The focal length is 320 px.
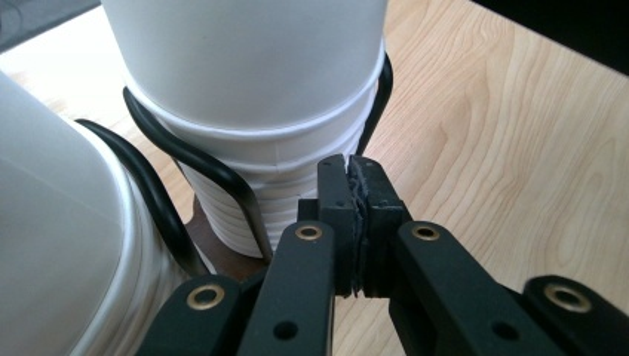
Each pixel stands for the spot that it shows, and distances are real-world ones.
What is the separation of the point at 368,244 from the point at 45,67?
34.0 centimetres

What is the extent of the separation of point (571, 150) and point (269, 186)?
301 mm

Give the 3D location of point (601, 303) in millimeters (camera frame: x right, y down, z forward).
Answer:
(48, 21, 53)

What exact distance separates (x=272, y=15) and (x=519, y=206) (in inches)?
10.18

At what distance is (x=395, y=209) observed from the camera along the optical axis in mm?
76

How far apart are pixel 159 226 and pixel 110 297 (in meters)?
0.024

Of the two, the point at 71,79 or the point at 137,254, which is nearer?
the point at 137,254

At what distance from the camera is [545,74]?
33.3cm

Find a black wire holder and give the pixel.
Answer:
(195, 159)

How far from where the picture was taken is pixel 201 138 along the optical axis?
0.320 feet

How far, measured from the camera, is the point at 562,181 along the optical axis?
10.56 inches

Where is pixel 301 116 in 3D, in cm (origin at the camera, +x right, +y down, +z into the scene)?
(-0.3, -1.8, 9.4)

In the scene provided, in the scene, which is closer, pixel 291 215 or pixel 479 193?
pixel 291 215

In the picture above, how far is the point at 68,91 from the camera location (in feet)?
0.887

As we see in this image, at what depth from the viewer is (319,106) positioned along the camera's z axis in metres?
0.094

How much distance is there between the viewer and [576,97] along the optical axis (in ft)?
1.051

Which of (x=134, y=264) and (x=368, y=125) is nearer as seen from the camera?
(x=134, y=264)

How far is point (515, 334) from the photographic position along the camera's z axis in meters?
0.045
